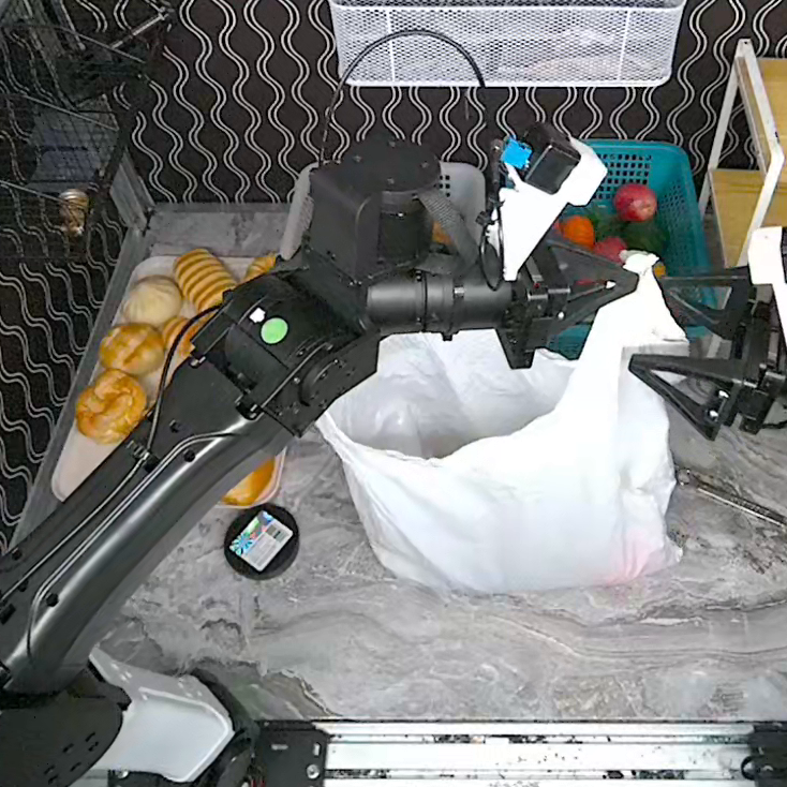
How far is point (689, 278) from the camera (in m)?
0.626
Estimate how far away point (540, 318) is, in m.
0.495
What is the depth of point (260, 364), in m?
0.439
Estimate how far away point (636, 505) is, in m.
0.761
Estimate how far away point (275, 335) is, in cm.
44.3
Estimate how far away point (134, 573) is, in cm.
42.7
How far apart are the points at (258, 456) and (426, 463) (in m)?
0.261
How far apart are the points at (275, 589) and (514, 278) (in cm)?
54.9
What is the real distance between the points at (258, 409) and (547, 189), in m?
0.209
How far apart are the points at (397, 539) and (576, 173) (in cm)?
45.1
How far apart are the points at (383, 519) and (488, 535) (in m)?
0.102
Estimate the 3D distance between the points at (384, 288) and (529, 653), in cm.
52.3
